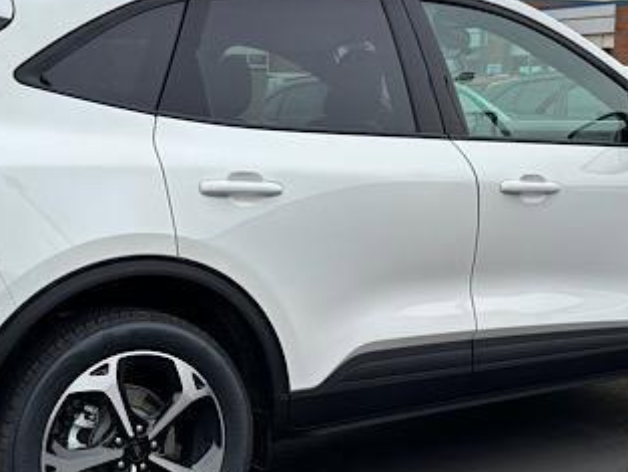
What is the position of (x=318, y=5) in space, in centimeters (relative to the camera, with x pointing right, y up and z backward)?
(1, 77, -412)

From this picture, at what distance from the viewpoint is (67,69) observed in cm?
356

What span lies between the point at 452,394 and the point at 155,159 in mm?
1401

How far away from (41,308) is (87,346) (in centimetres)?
18

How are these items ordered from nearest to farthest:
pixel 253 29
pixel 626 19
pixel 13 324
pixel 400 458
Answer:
1. pixel 13 324
2. pixel 253 29
3. pixel 400 458
4. pixel 626 19

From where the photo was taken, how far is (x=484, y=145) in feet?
14.0

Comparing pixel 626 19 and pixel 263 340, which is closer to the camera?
pixel 263 340

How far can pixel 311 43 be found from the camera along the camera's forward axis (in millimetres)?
4060

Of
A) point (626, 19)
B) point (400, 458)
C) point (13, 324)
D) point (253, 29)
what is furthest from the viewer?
point (626, 19)

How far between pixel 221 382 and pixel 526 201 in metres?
1.33

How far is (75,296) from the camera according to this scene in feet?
11.3

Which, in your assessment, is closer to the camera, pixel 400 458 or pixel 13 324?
pixel 13 324

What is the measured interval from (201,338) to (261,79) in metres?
0.85

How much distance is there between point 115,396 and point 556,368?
1.78 m

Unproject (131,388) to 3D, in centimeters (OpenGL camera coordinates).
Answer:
(-55, -46, -362)

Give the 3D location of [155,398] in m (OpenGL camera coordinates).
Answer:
(-0.48, -0.49, -3.64)

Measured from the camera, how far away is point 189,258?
3.56 meters

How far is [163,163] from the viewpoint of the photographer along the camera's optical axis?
355cm

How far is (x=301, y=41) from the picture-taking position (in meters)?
4.04

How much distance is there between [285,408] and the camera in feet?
12.6

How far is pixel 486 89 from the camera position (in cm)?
442

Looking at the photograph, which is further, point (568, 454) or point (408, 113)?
point (568, 454)

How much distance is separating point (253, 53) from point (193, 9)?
0.24 meters
